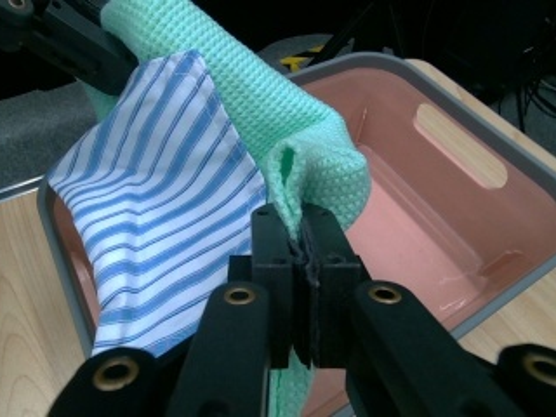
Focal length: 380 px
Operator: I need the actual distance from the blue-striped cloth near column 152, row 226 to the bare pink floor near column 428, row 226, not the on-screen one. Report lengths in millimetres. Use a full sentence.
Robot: The segment joining the blue-striped cloth near column 152, row 226 and the bare pink floor near column 428, row 226 has a length of 244 millimetres.
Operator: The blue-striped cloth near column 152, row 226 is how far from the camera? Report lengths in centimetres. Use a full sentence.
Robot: Seen from the camera, the blue-striped cloth near column 152, row 226 lies at a depth of 12.3 centimetres.
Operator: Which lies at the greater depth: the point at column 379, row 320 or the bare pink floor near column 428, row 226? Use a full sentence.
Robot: Comparing the point at column 379, row 320 with the bare pink floor near column 428, row 226, the object at greater depth is the bare pink floor near column 428, row 226.
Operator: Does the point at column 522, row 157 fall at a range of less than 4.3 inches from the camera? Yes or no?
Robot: no
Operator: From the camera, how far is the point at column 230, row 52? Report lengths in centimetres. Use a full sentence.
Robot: Seen from the camera, the point at column 230, row 52 lies at a depth of 12.1 centimetres.
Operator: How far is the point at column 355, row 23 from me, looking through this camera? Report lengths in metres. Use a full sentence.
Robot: The camera is separated from the point at column 355, row 23 by 1.291 metres.
